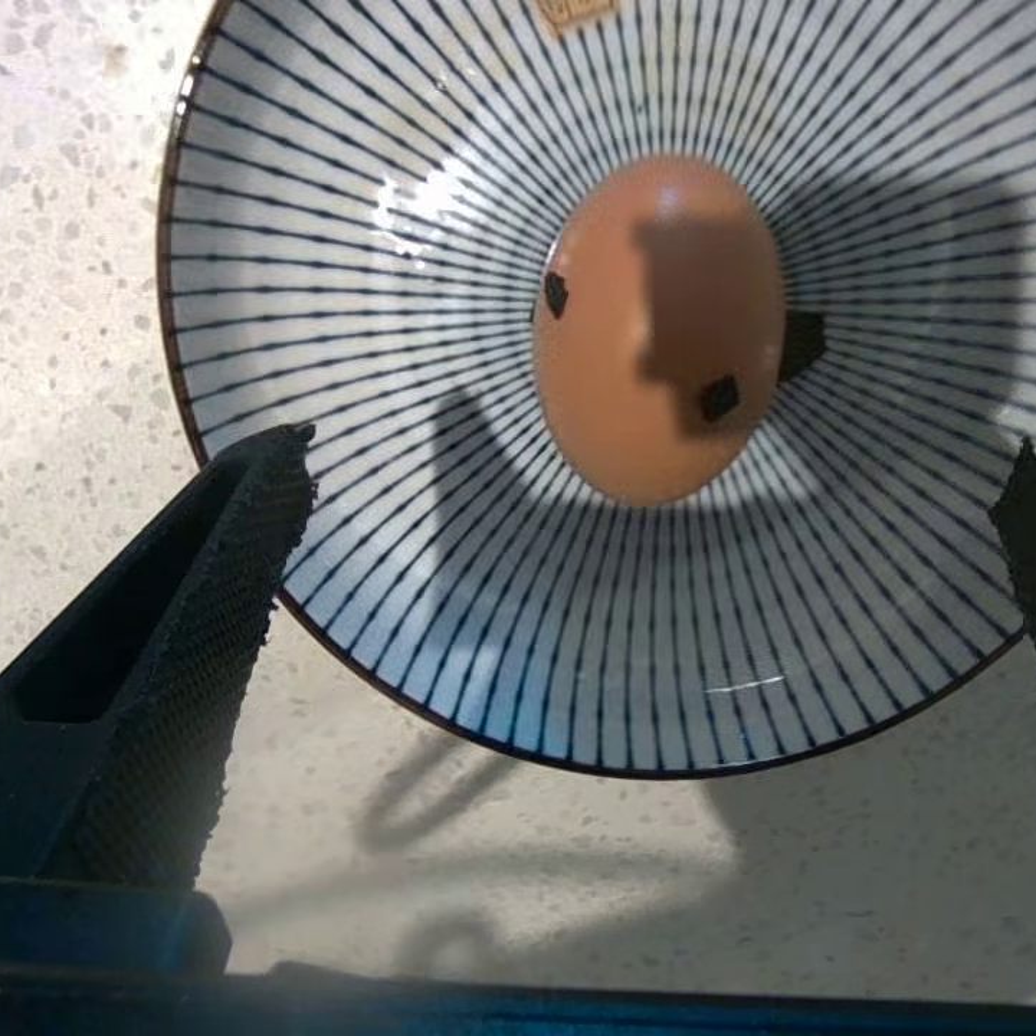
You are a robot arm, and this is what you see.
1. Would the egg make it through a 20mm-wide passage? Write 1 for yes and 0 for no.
0
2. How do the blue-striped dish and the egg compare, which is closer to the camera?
egg
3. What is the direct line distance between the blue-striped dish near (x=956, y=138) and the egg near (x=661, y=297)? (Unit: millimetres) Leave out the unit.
73
